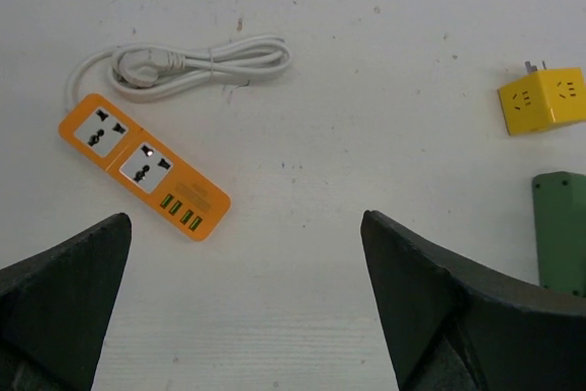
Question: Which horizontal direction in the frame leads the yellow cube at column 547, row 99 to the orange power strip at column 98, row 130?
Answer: left

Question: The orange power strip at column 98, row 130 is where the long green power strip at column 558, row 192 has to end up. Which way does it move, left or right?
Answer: left

